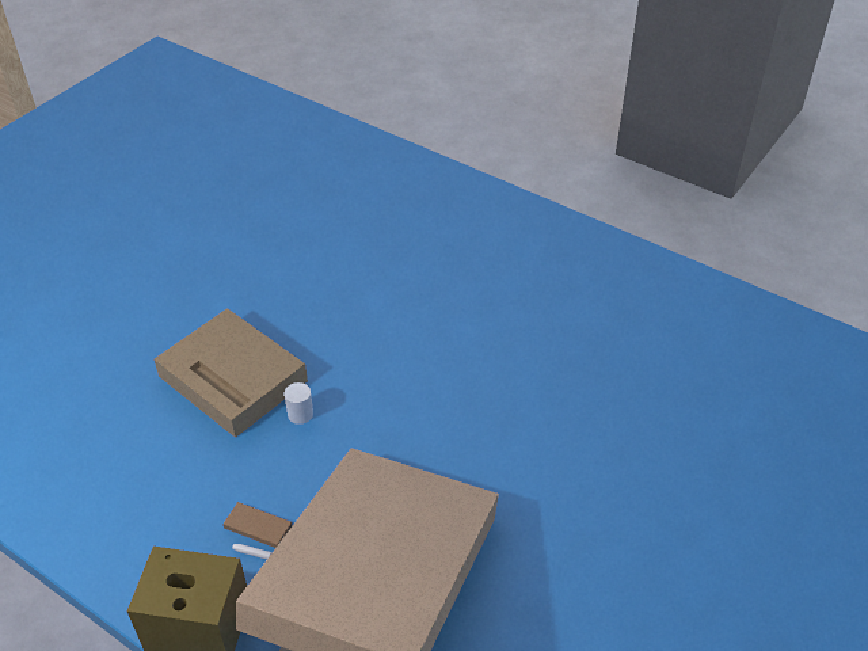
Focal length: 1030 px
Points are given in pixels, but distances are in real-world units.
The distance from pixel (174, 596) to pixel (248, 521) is 15 cm.
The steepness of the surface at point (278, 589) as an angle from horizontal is 16°.
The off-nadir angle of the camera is 44°.
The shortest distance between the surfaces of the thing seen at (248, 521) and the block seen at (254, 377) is 9 cm.
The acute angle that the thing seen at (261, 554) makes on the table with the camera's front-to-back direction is 73°.
